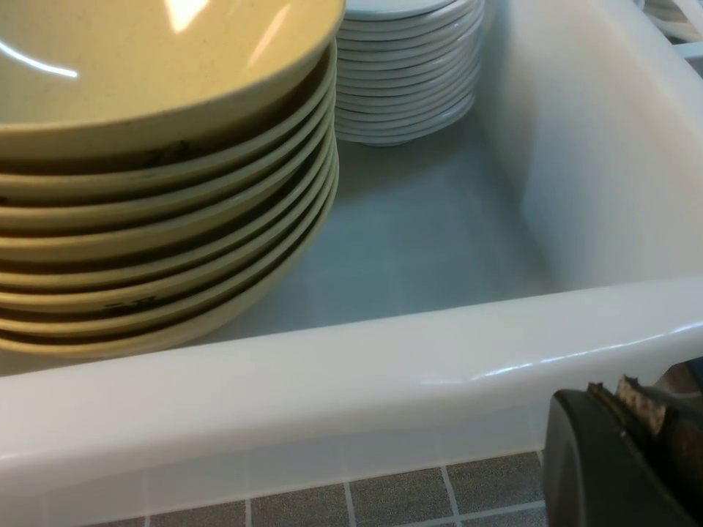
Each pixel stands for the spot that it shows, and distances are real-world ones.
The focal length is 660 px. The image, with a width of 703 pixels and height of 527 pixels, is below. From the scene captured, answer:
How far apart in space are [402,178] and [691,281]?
26.4cm

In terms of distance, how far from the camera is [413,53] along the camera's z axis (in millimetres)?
395

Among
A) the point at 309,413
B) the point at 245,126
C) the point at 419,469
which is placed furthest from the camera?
the point at 419,469

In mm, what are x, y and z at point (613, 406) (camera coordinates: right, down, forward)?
(42, 23, 106)

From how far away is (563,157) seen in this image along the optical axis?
36.5 centimetres

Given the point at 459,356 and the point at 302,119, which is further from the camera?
the point at 302,119

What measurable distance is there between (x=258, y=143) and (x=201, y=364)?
9.0cm

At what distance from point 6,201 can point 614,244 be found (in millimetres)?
261

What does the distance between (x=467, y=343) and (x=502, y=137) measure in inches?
11.16

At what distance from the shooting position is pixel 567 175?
1.191ft

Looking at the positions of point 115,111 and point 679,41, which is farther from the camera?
point 679,41

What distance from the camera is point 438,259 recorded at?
15.90 inches

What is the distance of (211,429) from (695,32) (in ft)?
1.437

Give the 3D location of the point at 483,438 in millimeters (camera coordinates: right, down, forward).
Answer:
(61, 81, 303)

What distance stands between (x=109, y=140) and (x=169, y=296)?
8.3cm

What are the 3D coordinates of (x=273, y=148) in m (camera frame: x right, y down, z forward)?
(-0.031, -0.045, 0.260)

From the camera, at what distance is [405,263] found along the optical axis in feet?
1.324

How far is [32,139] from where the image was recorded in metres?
0.201

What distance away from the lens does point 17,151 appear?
205 millimetres

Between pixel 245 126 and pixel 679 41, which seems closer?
pixel 245 126

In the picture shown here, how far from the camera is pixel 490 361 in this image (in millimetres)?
192

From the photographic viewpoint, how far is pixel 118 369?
196mm

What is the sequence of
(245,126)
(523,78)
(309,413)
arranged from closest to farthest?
(309,413) → (245,126) → (523,78)
